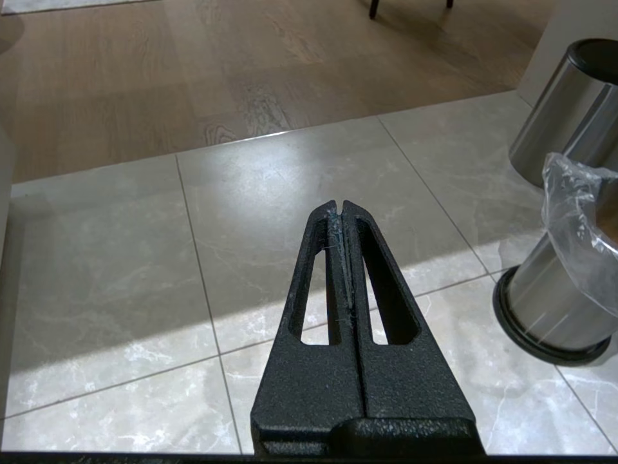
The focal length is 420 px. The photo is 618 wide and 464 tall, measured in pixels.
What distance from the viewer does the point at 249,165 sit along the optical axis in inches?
45.40

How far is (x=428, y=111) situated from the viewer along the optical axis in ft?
4.424

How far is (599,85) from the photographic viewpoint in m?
0.912

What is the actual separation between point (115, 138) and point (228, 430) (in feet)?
2.991

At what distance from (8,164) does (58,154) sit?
0.244 meters

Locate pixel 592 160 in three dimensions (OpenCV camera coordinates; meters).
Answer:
(0.693, -0.175, 1.035)

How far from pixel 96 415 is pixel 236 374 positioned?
25.0 cm

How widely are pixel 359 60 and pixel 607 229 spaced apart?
1.072 m

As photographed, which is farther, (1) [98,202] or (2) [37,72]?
(2) [37,72]

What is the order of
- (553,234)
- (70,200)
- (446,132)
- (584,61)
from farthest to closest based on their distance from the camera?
(446,132) → (70,200) → (584,61) → (553,234)

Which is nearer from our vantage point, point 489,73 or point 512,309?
point 512,309

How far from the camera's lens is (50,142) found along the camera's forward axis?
1210 millimetres

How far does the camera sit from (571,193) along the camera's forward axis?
2.205ft

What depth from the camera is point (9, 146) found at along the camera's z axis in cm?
97.0

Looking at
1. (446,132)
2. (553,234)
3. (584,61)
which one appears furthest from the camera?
(446,132)

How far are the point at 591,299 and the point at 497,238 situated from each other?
339 mm

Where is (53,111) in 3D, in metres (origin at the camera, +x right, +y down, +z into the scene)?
(-0.807, -0.378, 1.311)

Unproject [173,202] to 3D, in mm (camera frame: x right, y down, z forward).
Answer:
(-342, -73, 1054)

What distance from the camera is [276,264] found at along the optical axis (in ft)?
3.097

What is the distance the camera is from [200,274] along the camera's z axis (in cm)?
91.9

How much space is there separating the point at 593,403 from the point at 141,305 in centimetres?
88.9

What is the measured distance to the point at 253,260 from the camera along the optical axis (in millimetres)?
949

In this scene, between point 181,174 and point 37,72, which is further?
point 37,72
